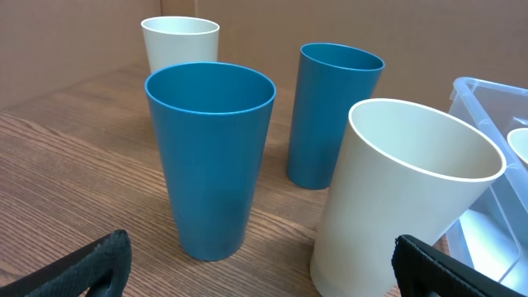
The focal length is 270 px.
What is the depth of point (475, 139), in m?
0.172
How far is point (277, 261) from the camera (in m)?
0.265
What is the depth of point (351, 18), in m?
0.504
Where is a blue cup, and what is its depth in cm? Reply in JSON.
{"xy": [211, 97], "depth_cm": 23.6}
